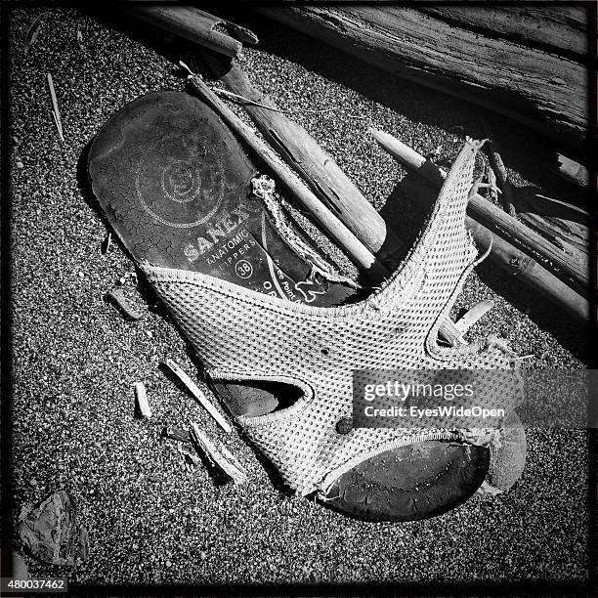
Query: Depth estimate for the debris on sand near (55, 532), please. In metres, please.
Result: 0.335 m
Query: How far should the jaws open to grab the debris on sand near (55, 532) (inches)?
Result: 1.3 in
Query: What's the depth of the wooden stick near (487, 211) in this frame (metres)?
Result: 0.346 m
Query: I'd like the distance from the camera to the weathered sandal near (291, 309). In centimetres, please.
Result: 32.5 cm
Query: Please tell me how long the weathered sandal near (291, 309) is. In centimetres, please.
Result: 25.0 cm
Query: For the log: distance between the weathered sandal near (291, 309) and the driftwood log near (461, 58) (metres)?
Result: 0.144 m
